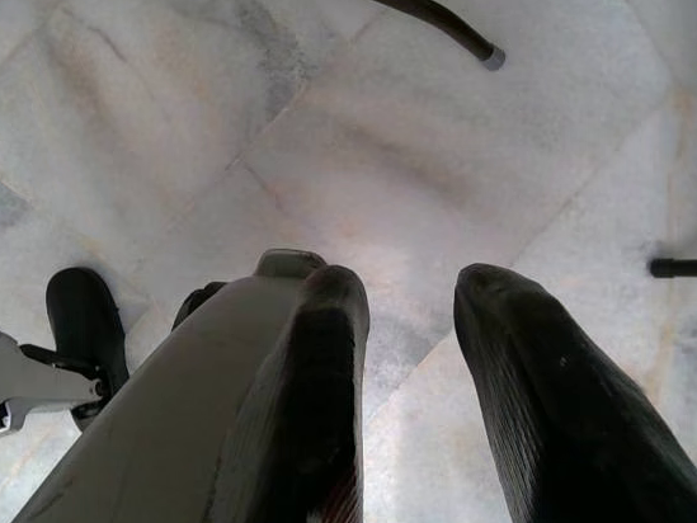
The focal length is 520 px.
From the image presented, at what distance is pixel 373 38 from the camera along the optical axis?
24.38 inches

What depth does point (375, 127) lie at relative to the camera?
0.621 meters

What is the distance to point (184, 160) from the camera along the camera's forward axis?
614mm

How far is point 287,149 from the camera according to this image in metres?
0.618

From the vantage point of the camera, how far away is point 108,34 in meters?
0.609

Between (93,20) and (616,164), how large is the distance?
2.195 feet

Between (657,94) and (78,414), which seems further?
(657,94)

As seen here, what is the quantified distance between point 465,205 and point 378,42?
0.227 metres

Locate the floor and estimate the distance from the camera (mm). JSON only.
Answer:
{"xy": [485, 139], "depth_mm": 627}

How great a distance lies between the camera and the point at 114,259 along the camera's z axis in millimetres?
613

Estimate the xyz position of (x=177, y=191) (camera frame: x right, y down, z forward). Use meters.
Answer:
(-0.205, -0.085, 0.614)

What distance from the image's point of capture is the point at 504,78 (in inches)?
24.68

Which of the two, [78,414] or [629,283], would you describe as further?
[629,283]

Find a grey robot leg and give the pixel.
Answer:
[165,444]

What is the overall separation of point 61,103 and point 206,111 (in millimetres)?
171

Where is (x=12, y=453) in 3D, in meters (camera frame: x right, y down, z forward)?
(-0.394, 0.225, 0.609)

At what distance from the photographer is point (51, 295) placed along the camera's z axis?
0.593 metres

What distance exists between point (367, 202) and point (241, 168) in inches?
6.21
